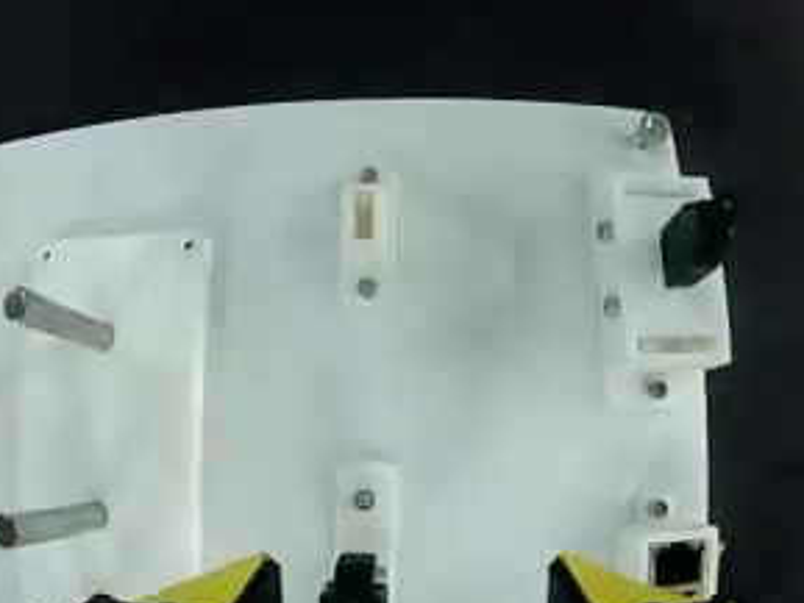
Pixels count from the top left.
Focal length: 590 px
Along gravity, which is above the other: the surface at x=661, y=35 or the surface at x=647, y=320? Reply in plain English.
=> The surface at x=647, y=320 is higher.
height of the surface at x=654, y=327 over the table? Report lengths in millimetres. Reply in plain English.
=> Its height is 27 millimeters.
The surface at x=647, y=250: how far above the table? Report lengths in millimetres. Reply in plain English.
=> It's 28 millimeters up.
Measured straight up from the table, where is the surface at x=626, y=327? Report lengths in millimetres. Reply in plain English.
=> It's 27 millimeters up.
